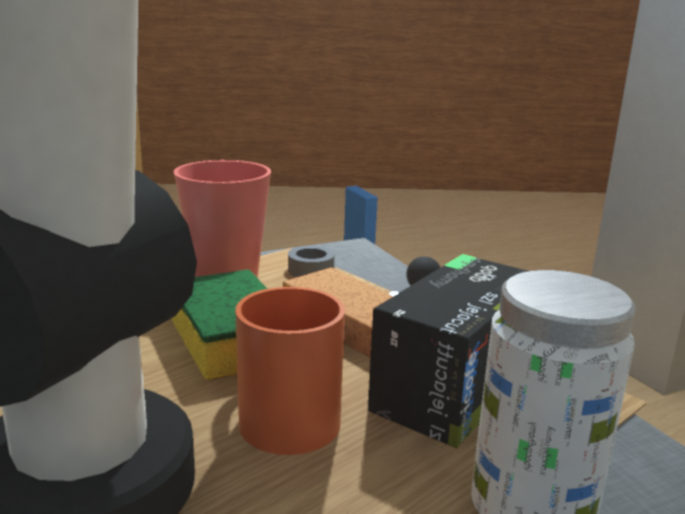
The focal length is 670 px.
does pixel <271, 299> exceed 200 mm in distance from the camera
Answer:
Yes.
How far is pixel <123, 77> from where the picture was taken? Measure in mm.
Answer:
280 mm.
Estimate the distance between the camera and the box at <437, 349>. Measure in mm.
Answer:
409 mm.
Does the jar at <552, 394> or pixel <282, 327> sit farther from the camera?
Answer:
Pixel <282, 327>.
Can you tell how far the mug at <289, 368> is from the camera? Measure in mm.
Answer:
389 mm.
